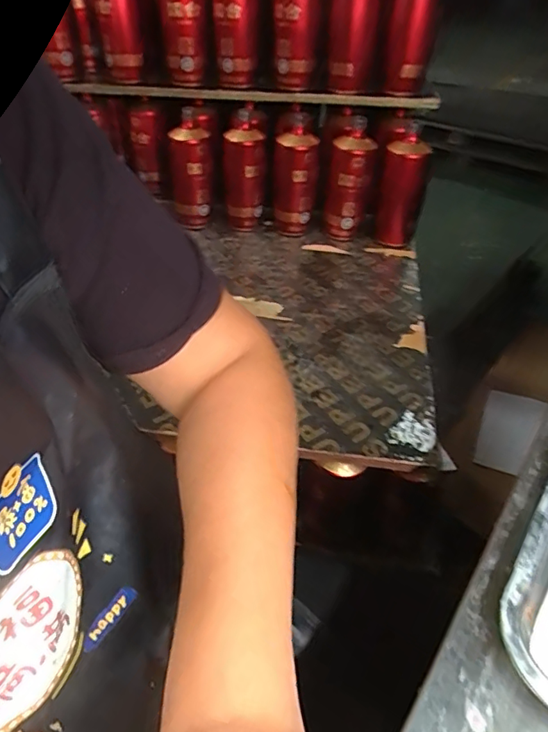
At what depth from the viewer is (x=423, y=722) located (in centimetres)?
25.5

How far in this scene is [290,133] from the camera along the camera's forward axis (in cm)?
86.2

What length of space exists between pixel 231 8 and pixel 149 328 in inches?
34.07

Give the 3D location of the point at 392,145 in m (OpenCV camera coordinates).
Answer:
(0.206, -0.383, 0.849)

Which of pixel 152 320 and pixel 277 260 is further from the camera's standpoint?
pixel 277 260

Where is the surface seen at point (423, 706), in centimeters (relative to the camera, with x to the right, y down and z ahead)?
(7.7, 17.4, 26.0)

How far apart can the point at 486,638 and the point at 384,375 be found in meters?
0.392

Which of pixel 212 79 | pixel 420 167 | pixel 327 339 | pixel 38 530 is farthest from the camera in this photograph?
pixel 212 79

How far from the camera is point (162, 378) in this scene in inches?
11.47

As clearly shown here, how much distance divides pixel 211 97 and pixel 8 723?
3.216 ft

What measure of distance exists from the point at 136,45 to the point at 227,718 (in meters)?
1.054

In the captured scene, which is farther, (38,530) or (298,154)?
(298,154)

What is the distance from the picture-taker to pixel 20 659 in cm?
22.0

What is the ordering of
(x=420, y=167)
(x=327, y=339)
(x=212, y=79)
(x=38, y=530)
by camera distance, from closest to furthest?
(x=38, y=530) → (x=327, y=339) → (x=420, y=167) → (x=212, y=79)

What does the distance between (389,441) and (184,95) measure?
0.777m

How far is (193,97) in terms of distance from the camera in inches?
36.73

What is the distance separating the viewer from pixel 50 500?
0.692 feet

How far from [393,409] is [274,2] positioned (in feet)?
2.416

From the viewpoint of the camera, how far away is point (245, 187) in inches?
36.86

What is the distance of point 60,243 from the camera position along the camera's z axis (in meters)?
0.209

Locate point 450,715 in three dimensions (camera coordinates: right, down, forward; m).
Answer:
(0.089, 0.176, 0.257)

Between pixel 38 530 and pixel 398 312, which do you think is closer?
pixel 38 530

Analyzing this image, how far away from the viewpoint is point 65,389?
8.73 inches
